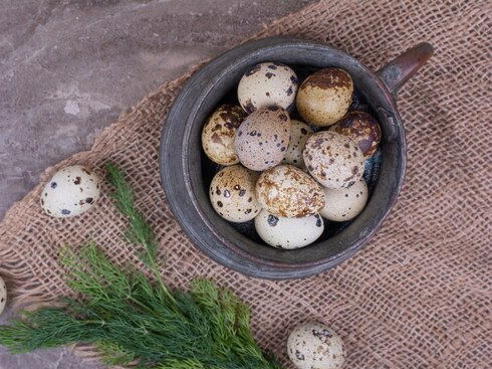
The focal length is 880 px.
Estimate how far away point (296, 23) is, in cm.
48.4
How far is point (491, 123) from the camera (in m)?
0.492
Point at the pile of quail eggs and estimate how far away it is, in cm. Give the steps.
Position in the image: (290, 153)
Edge pixels: (268, 243), (310, 74)
Span in pixels = sqrt((310 - 268)^2 + (243 - 74)^2) = 174 px
Real span ≈ 8.5 cm
Depth = focal length * real span / span in pixels = 880 * 8.5 / 174 = 43.0 cm
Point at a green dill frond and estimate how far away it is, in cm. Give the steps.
Position in the image: (134, 217)
Edge pixels: (109, 163), (153, 269)
Span in pixels = sqrt((153 - 109)^2 + (269 - 163)^2) = 115 px
Real span ≈ 6.5 cm
Depth = focal length * real span / span in pixels = 880 * 6.5 / 115 = 49.7 cm
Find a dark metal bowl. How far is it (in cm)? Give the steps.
Position in the image: (198, 168)
Edge pixels: (176, 216), (431, 53)
Span in pixels = sqrt((431 - 176)^2 + (216 - 53)^2) = 303 px
Real span ≈ 14.8 cm
Depth = focal length * real span / span in pixels = 880 * 14.8 / 303 = 43.0 cm
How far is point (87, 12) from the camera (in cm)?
51.5
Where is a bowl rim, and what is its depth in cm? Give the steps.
Position in the image: (184, 163)
Edge pixels: (184, 229), (362, 64)
Span in pixels = sqrt((362 - 184)^2 + (229 - 64)^2) = 243 px
Real span ≈ 12.2 cm
Depth = focal length * real span / span in pixels = 880 * 12.2 / 243 = 44.2 cm
